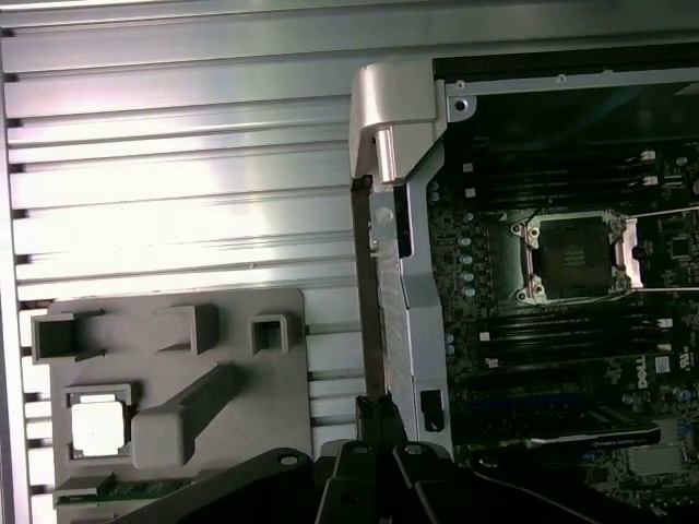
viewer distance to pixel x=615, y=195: 35.4 cm
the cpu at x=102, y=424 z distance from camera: 34.7 cm
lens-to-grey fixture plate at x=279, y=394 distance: 36.4 cm
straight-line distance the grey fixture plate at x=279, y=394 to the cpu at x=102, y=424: 14.4 cm
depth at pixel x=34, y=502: 36.7 cm
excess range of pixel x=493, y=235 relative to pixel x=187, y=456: 12.0 cm
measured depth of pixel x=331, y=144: 37.2 cm
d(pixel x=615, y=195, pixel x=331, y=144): 24.0 cm
